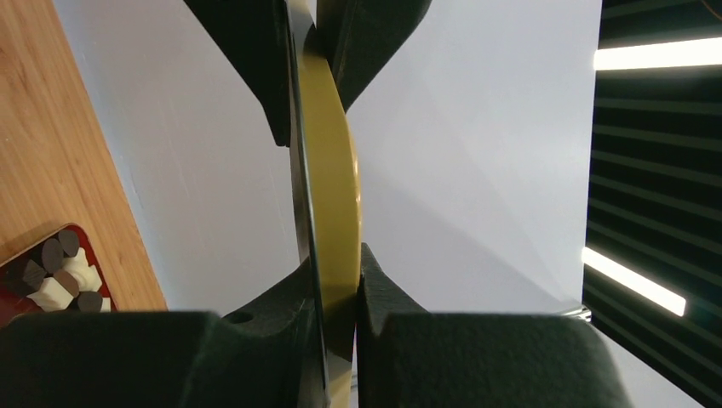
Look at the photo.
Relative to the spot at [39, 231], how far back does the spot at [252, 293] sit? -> 350 millimeters
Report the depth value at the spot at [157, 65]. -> 570 millimeters
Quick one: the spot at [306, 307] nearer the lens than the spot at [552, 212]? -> yes
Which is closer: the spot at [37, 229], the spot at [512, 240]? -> the spot at [37, 229]
